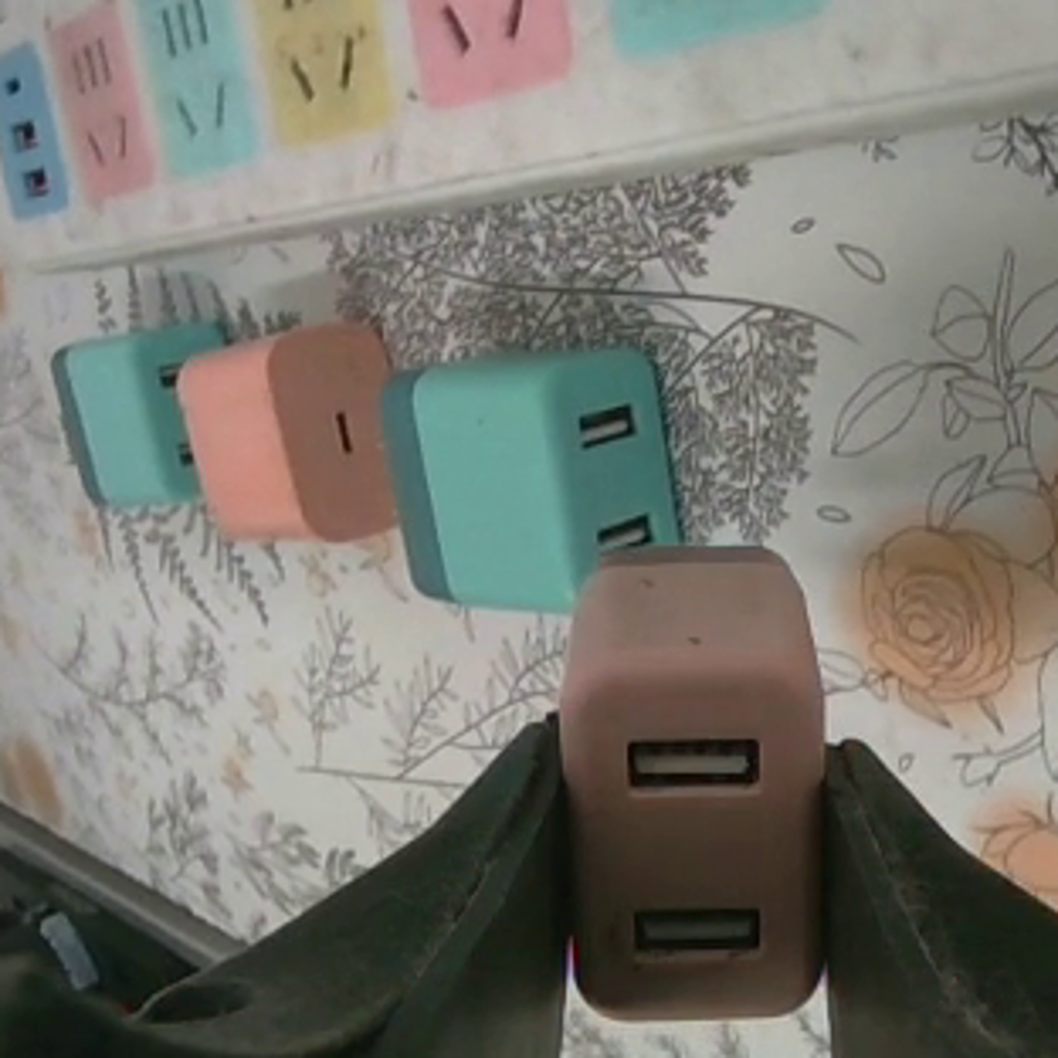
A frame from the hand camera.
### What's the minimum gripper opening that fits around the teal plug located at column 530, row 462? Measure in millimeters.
47 millimeters, roughly.

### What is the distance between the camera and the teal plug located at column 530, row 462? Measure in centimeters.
Roughly 20.4 centimeters from the viewpoint.

